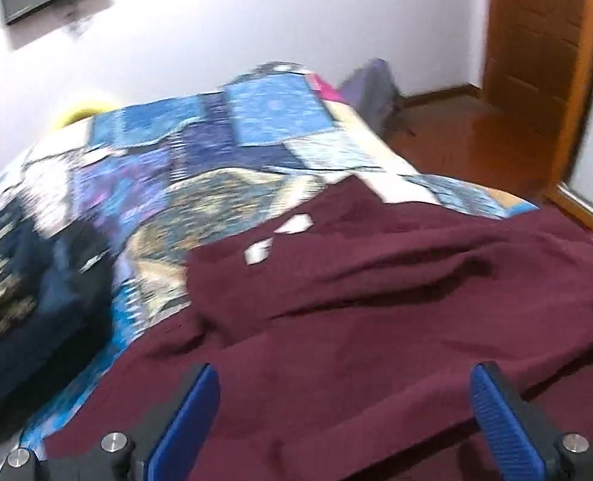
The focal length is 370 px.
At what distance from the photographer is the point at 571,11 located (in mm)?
1168

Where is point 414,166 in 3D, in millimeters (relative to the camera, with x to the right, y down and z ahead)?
(482, -315, 1473)

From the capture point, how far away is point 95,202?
52.9 centimetres

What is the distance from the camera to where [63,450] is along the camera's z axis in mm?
261

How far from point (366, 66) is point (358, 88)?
4.44 inches

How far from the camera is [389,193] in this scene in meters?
0.361

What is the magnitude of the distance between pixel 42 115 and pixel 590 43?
1.878 metres

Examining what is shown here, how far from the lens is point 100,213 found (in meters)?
0.498

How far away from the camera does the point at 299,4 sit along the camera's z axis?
1353mm

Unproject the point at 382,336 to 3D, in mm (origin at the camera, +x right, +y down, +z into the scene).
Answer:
(47, 52, 195)

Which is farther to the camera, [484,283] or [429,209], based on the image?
[429,209]

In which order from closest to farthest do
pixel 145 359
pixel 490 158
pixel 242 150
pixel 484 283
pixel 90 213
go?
pixel 484 283 → pixel 145 359 → pixel 90 213 → pixel 242 150 → pixel 490 158

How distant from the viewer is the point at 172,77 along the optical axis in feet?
4.309

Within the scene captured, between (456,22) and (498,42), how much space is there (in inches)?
10.53

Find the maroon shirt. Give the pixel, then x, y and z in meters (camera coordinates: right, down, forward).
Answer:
[403, 338], at (0.058, 0.053, 0.192)

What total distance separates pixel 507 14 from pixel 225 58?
59.74 inches

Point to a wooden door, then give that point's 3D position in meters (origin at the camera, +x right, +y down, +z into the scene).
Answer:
[550, 17], at (1.218, -1.178, 1.301)

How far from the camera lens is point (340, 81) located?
167.4cm

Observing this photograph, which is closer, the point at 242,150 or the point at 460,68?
the point at 242,150
